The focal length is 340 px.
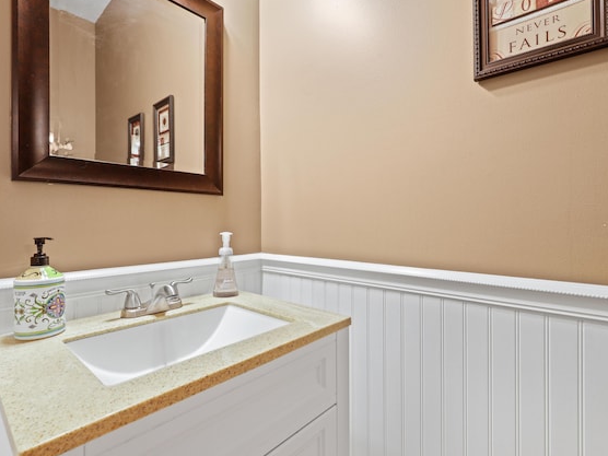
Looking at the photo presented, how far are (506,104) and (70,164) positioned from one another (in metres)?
1.10

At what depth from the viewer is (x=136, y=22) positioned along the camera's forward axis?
1.00 metres

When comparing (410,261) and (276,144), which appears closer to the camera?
(410,261)

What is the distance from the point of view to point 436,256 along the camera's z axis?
3.10 ft

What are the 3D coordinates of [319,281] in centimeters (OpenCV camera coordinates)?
(5, 18, 117)

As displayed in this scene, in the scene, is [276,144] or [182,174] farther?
[276,144]

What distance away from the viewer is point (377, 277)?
102 cm

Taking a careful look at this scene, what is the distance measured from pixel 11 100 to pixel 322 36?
0.92m

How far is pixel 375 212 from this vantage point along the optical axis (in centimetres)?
106

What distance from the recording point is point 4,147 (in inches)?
30.3

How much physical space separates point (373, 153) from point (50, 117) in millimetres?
872

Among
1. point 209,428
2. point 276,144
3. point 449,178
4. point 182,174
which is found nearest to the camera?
point 209,428

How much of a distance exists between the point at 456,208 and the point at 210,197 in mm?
794

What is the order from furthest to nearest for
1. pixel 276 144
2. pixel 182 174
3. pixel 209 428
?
pixel 276 144 → pixel 182 174 → pixel 209 428

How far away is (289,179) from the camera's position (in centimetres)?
128

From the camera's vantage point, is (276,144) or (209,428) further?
(276,144)

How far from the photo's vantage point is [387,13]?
101 cm

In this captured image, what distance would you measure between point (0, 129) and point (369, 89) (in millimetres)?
972

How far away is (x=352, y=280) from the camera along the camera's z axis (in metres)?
1.08

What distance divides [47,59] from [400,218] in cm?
101

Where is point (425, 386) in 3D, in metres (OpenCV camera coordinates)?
(0.33, 0.43, 0.94)

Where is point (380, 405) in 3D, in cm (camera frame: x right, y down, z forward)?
(23, 53, 103)

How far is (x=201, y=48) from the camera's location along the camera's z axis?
116 cm
